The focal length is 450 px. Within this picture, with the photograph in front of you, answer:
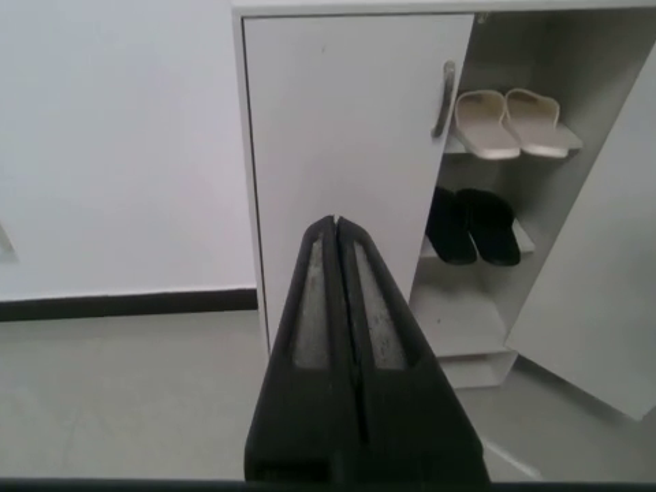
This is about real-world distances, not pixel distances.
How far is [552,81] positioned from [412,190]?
1.053 ft

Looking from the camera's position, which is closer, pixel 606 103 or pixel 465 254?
pixel 606 103

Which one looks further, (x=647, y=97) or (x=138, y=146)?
(x=138, y=146)

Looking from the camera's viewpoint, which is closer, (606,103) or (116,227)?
(606,103)

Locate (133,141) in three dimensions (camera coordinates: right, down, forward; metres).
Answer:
(-0.334, -0.178, 0.745)

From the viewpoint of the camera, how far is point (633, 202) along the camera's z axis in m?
0.589

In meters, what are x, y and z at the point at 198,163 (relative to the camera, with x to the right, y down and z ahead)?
(-0.232, -0.147, 0.787)

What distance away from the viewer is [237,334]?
0.994m

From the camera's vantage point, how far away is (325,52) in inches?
17.16

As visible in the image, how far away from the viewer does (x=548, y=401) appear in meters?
0.932

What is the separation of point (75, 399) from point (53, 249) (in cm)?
30.7

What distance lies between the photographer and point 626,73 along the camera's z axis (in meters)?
0.548

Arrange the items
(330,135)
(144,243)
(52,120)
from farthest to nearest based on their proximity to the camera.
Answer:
1. (144,243)
2. (52,120)
3. (330,135)

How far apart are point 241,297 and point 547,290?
0.618m

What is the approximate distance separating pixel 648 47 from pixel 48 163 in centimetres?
87.3

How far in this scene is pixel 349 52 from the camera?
44.0cm

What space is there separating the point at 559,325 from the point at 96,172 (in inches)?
32.69

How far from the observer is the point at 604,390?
2.492ft

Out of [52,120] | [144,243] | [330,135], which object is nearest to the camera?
[330,135]

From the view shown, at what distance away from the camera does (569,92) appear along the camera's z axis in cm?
65.8

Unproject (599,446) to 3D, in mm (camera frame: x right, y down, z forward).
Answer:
(507, 377, 867)

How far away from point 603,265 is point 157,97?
2.333 feet

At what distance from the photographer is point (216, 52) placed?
66.8 cm
